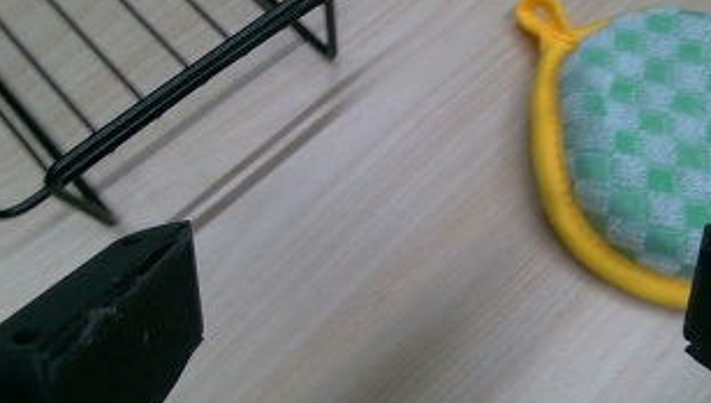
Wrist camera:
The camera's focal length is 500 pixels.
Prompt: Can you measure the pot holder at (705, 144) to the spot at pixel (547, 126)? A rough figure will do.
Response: ~5 centimetres.

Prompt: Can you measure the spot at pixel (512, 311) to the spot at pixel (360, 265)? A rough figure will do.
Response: ~6 centimetres.

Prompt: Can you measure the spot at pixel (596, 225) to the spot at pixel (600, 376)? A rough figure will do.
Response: ~5 centimetres.

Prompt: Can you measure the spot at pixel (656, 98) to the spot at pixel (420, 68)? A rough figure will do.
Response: ~9 centimetres.

